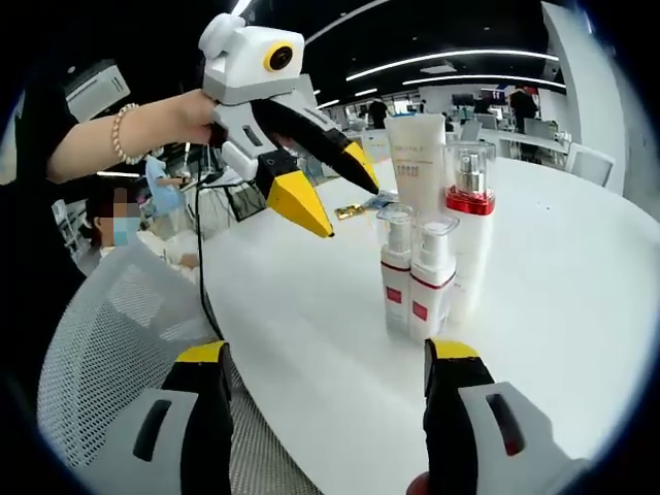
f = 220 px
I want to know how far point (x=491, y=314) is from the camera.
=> 17.5 cm.
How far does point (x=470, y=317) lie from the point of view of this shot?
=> 18.2 cm.
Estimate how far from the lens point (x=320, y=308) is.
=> 25.6 cm.
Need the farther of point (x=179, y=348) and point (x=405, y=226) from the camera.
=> Point (x=179, y=348).
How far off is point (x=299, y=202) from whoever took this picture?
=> 13.1 cm.
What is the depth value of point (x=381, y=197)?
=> 51.8 cm.
